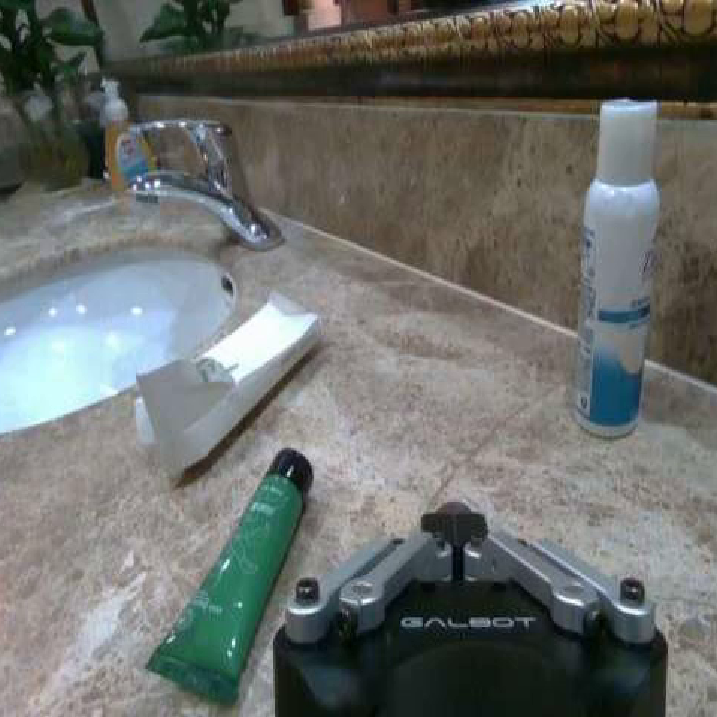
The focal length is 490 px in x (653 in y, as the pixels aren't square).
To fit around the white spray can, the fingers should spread 3.5 centimetres.
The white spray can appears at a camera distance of 25.6 centimetres.
